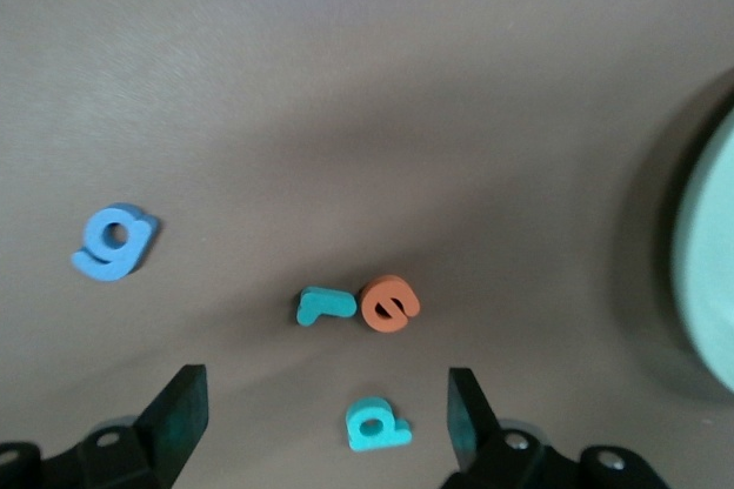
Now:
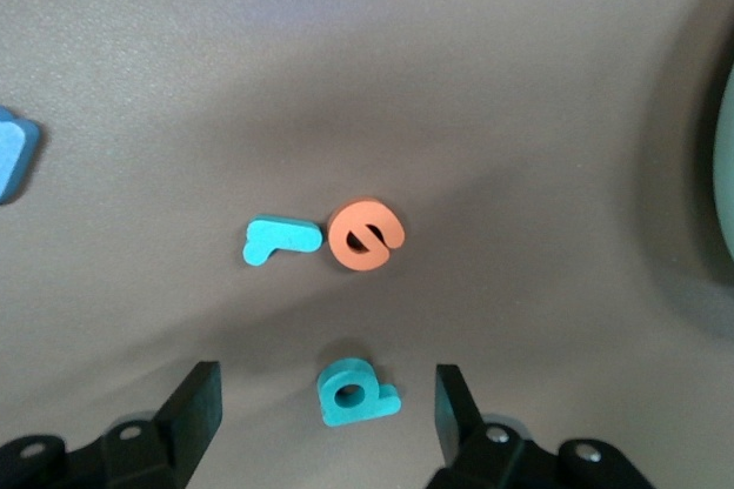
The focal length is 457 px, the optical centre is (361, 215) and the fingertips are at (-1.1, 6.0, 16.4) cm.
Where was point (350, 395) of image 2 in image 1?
[371, 427]
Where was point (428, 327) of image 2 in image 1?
[437, 375]
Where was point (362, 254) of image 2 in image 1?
[387, 320]
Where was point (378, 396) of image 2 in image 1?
[393, 429]
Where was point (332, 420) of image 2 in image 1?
[356, 445]
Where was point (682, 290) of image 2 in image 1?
[652, 356]
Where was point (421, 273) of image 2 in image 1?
[432, 334]
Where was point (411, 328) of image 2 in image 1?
[422, 376]
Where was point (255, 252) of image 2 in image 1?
[306, 316]
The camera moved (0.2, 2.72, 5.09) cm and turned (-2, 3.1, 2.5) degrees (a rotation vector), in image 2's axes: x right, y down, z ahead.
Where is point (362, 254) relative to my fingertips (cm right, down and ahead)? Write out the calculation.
Same point in image 1: (387, 320)
Lens distortion: small
Corrected for the turn = (387, 320) rotated by (2, -3.1, -2.5) degrees = (366, 302)
Parallax in y = 302 − 254 = 48 px
Pixels from centre = 302 − 215 = 87 px
Depth = (focal length × move down − pixels from centre × move ahead) ÷ parallax = (457 × 2.72 − 87 × 5.09) ÷ 48 = (1243.04 − 442.83) ÷ 48 = 800.21 ÷ 48 = 16.7 cm
Right of the camera = (x − centre x) × depth ÷ focal length = (362 − 361) × 16.7 ÷ 457 = 0.0 cm
Down from the camera = (y − centre y) × depth ÷ focal length = (254 − 215) × 16.7 ÷ 457 = 1.4 cm
Offset = (right, down, depth) − fingertips = (0.0, 1.4, 16.7) − (-1.1, 6.0, 16.4) = (1.1, -4.6, 0.3) cm
Between the fingers? no
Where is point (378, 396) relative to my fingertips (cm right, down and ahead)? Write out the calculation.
Same point in image 1: (393, 429)
Lens distortion: small, but the point shifts too little to triangulate reliably
Depth by eye ≈ 18.0 cm
Right of the camera = (x − centre x) × depth ÷ focal length = (378 − 361) × 18.0 ÷ 457 = 0.7 cm
Down from the camera = (y − centre y) × depth ÷ focal length = (396 − 215) × 18.0 ÷ 457 = 7.1 cm
Offset = (right, down, depth) − fingertips = (0.7, 7.1, 18.0) − (-1.1, 6.0, 16.4) = (1.8, 1.1, 1.6) cm
Between the fingers? maybe
